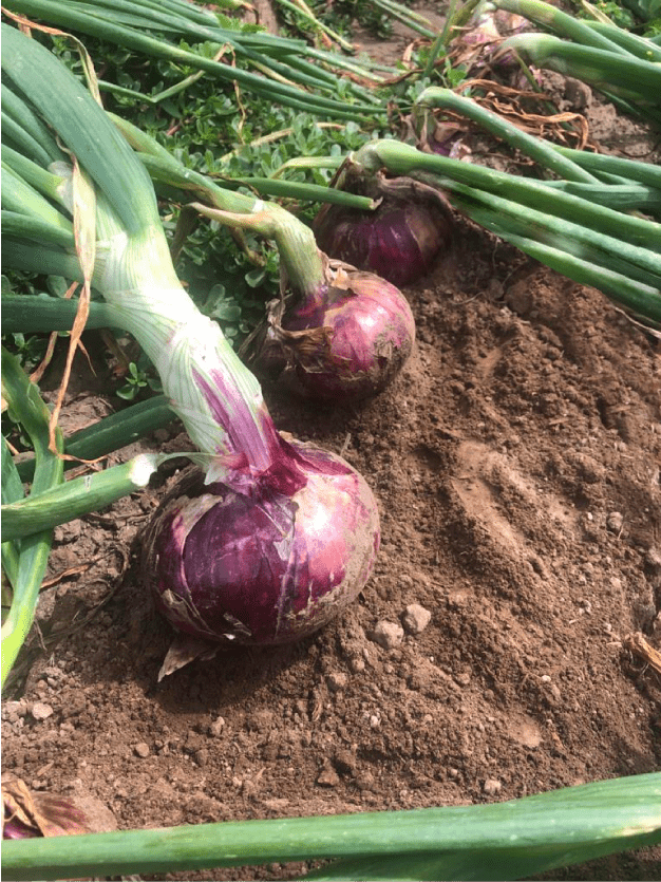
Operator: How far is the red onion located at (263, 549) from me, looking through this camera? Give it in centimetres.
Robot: Somewhere near 40.0 centimetres.
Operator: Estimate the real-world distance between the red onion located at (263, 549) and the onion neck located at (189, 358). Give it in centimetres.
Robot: My estimate is 7.8 centimetres.
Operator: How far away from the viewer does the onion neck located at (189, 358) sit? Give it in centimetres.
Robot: 39.8 centimetres from the camera.
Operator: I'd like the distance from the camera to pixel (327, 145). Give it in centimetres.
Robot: The camera is 59.3 centimetres from pixel (327, 145).
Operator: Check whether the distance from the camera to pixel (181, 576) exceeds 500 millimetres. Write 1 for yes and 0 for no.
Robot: 0
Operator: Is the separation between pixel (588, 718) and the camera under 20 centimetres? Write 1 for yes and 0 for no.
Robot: 0
